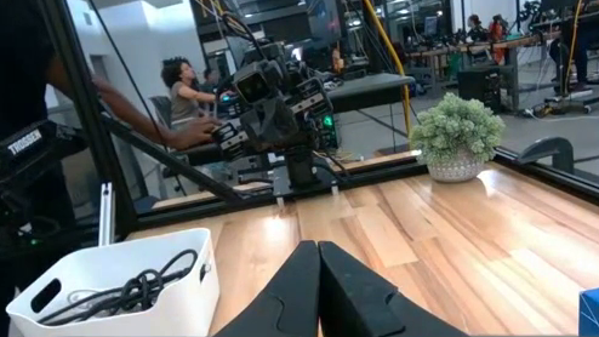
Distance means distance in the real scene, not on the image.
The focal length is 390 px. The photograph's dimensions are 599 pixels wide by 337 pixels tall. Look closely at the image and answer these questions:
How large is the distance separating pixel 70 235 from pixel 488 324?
759mm

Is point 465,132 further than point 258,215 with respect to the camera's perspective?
No

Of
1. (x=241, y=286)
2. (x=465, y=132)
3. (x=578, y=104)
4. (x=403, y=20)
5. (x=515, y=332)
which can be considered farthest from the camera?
(x=403, y=20)

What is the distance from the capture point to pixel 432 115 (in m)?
0.68

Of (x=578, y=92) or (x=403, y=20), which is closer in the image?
(x=578, y=92)

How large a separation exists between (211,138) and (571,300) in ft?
1.66

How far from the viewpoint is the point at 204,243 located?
1.482 ft

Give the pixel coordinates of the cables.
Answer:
[135,285]

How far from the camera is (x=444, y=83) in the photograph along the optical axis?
497.4 centimetres

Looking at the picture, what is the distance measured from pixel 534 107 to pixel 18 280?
4.74 meters

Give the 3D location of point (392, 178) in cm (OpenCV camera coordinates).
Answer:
(18.1, 2.1, 77.8)

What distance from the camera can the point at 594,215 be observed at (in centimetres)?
50.7

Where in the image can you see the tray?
[129,313]

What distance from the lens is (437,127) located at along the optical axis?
657 mm

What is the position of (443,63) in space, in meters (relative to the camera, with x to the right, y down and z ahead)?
(1.757, -1.281, 4.947)

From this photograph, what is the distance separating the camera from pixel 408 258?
0.48 m

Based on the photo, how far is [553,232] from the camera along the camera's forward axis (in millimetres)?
486

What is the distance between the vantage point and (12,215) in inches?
29.72

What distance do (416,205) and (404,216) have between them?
0.04 m
